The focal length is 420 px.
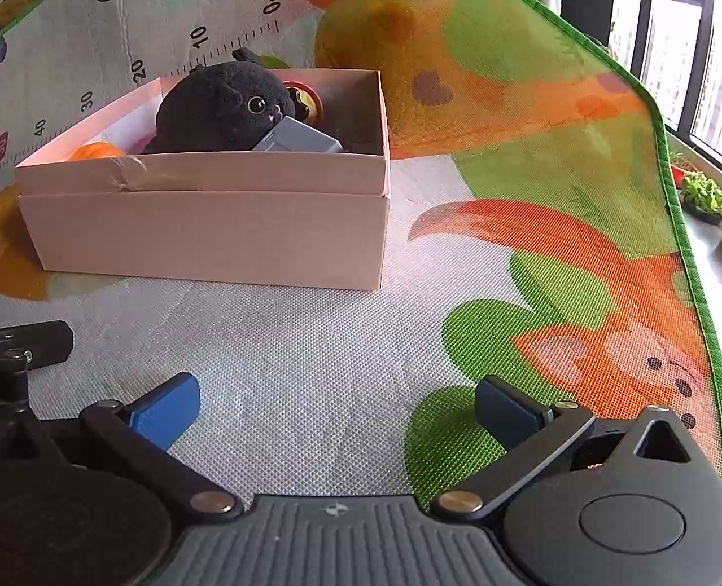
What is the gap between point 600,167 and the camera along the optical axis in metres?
0.290

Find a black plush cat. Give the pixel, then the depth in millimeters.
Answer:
(226, 108), 197 millimeters

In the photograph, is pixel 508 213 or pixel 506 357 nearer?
pixel 506 357

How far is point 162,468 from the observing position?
0.063 meters

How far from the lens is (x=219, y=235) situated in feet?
0.575

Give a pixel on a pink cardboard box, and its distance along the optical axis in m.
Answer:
(212, 236), 0.175 m

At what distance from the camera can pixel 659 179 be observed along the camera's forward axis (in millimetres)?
267

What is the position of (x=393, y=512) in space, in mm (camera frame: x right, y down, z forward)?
(5, 32, 55)

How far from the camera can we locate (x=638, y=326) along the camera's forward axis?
0.182 metres

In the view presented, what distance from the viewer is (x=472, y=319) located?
0.184m

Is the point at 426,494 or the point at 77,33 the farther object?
the point at 77,33

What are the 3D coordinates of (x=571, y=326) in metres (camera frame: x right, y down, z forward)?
(0.100, 0.016, 0.181)

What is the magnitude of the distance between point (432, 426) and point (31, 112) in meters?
0.695

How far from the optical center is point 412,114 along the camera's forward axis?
343 mm

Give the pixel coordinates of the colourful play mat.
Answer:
(528,85)

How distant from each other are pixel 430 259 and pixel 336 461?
0.121 meters

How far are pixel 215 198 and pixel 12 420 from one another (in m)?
0.121

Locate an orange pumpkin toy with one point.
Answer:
[96, 151]

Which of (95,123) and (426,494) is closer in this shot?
(426,494)

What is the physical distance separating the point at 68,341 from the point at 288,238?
0.109 metres

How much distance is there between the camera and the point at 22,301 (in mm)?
178
